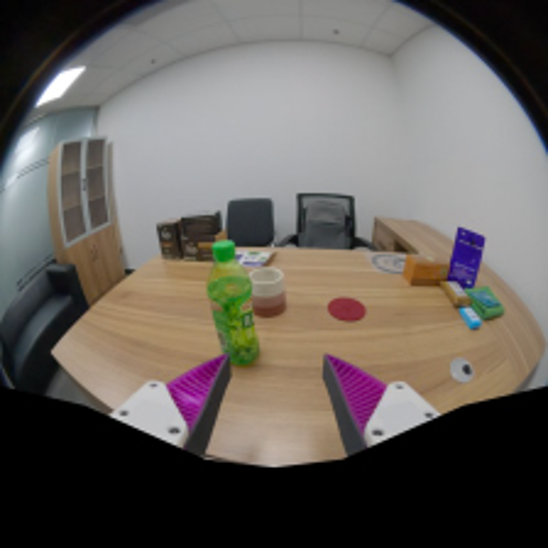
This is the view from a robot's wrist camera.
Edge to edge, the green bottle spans 5.4 centimeters.
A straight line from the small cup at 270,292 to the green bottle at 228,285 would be 16.0 centimeters long.
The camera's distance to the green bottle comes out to 27.2 centimeters.
